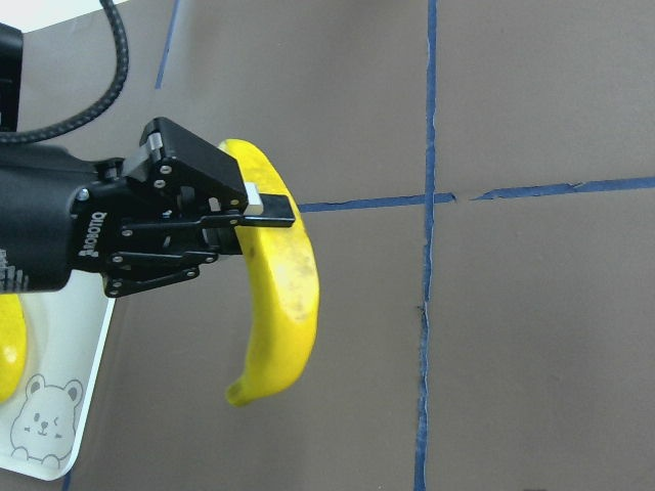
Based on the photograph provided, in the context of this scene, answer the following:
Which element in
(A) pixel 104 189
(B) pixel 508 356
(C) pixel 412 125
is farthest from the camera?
(C) pixel 412 125

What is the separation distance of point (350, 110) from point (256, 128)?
0.409 ft

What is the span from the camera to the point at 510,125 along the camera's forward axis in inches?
18.17

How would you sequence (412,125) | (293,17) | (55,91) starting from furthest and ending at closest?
(55,91) → (293,17) → (412,125)

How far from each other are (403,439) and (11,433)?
49.5cm

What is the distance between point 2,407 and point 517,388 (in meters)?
0.619

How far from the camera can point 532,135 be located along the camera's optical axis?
1.477ft

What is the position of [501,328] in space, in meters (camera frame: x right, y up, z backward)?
(0.149, -0.073, -0.408)

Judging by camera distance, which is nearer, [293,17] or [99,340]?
[99,340]

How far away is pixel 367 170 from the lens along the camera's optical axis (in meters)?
0.508

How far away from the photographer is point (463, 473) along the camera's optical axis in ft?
1.265

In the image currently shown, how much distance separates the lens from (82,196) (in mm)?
231

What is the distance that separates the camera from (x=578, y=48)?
459mm

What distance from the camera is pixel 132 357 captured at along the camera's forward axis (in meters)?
0.553

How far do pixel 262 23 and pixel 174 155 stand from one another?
502 mm

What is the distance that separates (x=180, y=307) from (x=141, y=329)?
5.8 centimetres

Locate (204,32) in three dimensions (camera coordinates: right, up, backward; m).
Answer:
(-0.180, 0.306, -0.684)

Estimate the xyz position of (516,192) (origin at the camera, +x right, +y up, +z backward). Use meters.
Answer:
(0.174, 0.047, -0.439)

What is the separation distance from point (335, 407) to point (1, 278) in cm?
30.5

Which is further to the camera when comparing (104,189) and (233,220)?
(233,220)

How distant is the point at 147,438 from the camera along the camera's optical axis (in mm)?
511

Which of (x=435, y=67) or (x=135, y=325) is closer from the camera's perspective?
(x=435, y=67)

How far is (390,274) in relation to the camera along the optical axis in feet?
1.516
